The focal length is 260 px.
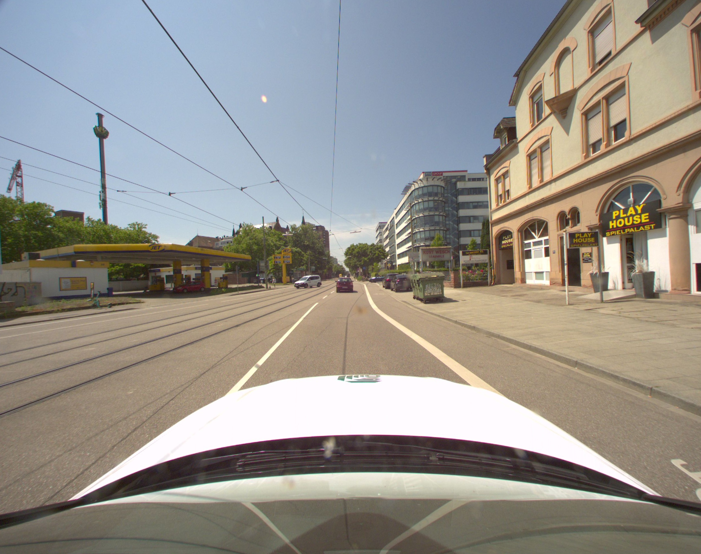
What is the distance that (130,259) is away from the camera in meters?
35.0

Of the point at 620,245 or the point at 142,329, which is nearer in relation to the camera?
the point at 142,329

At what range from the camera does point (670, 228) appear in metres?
8.44

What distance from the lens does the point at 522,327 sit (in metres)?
6.60

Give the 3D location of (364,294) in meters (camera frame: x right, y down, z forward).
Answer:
(0.80, 1.57, 22.26)

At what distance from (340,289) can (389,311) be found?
1349 cm

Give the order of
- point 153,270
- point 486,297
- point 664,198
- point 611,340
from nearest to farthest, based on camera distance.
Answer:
1. point 611,340
2. point 664,198
3. point 486,297
4. point 153,270

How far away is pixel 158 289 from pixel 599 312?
1967 inches

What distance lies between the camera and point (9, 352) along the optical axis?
6.61 metres

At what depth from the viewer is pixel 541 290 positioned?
13848 mm

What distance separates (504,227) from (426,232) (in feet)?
123

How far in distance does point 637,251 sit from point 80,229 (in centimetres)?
8133

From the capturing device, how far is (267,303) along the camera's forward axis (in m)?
16.6

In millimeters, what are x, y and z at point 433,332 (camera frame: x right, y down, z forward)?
(2087, 1501, 7055)

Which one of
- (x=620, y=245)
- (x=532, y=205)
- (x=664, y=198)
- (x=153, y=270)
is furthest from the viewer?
(x=153, y=270)

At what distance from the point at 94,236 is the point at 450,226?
3186 inches

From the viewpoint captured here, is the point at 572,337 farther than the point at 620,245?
No

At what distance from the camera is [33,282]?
2249 cm

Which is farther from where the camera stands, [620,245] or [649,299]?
[620,245]

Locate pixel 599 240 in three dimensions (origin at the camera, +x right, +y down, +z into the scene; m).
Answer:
(10.36, -1.47, 11.15)

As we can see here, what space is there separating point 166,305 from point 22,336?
12.0 meters

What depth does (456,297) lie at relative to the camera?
1436cm

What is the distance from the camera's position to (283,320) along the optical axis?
30.7 feet
